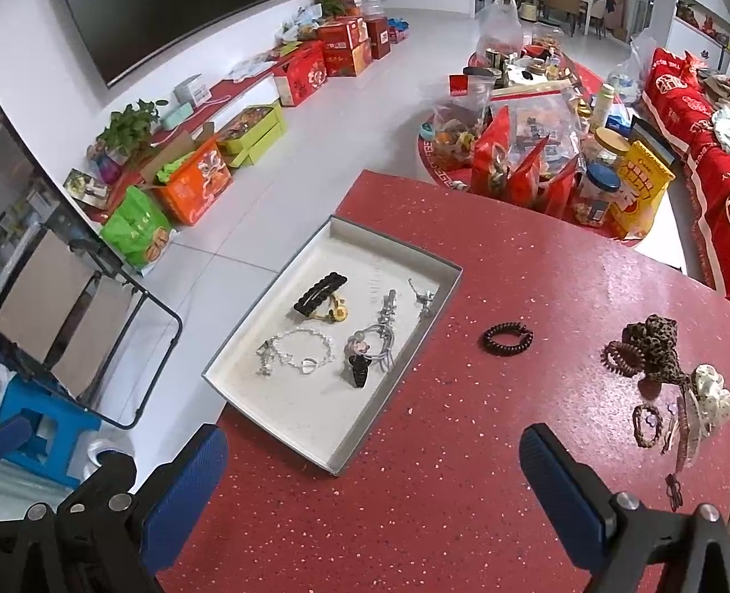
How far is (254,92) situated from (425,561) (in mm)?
2146

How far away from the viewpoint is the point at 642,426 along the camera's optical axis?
0.31 metres

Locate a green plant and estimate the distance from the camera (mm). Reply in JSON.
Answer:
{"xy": [131, 124], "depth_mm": 1207}

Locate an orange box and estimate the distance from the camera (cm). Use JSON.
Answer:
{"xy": [195, 181], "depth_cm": 135.6}

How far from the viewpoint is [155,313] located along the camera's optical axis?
3.951ft

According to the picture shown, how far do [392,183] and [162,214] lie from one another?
1.21m

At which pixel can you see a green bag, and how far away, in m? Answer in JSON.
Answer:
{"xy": [137, 231], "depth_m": 1.195}

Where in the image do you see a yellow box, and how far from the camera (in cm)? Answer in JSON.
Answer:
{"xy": [638, 185], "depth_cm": 61.9}

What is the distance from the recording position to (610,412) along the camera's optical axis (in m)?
0.33

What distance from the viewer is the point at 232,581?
27.7 cm

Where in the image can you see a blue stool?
(45,440)

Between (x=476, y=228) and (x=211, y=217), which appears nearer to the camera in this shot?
(x=476, y=228)

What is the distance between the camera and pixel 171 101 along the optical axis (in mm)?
1463

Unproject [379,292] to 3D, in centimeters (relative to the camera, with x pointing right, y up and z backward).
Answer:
(2.0, 0.5, -45.7)

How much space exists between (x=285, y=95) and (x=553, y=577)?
7.807 ft

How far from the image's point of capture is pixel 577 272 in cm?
44.5

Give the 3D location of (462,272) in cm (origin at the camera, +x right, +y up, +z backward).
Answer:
(12.2, 3.1, -42.4)

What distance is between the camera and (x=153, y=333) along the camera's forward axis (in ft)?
3.80

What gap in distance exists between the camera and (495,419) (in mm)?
354

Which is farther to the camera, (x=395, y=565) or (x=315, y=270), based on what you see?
(x=315, y=270)

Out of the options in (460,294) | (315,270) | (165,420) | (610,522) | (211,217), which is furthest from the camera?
(211,217)

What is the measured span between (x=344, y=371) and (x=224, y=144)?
1540 mm
